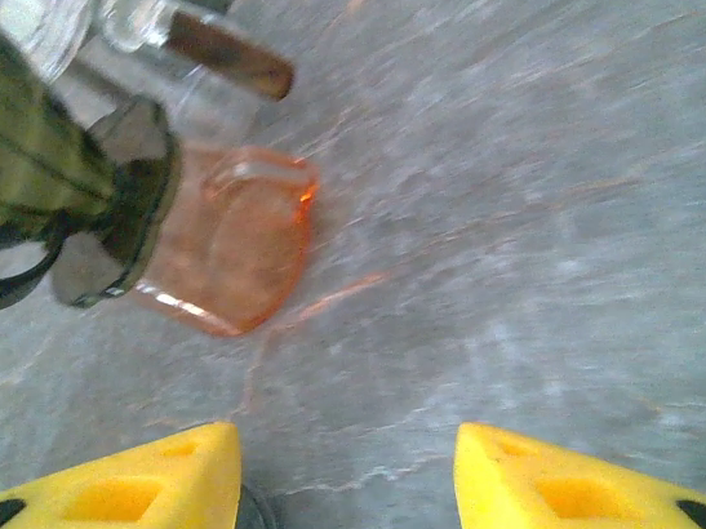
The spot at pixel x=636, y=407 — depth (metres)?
0.166 m
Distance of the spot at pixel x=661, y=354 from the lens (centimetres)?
16.5 cm
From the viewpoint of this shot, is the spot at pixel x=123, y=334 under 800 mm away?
Yes
